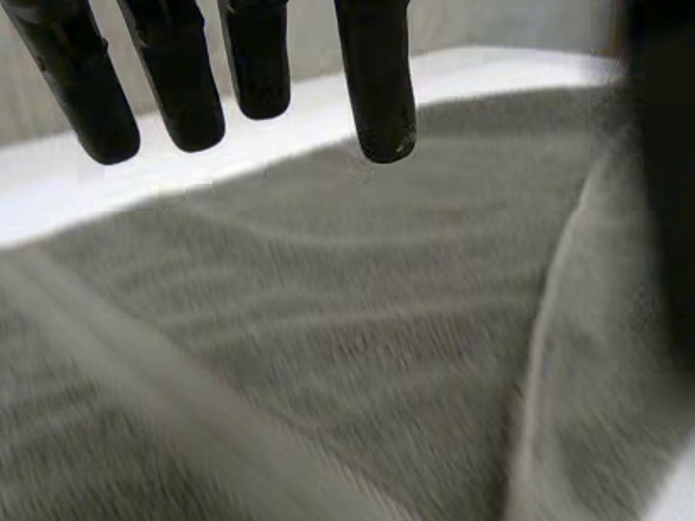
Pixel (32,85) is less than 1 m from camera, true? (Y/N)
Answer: Y
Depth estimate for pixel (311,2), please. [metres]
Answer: 0.846 m
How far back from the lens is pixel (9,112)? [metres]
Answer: 0.669 m
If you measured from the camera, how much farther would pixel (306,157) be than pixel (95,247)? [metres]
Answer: 0.123 m
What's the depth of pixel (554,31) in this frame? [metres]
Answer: 1.168 m
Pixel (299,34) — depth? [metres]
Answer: 0.850 m
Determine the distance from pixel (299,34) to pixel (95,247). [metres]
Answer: 0.492 m
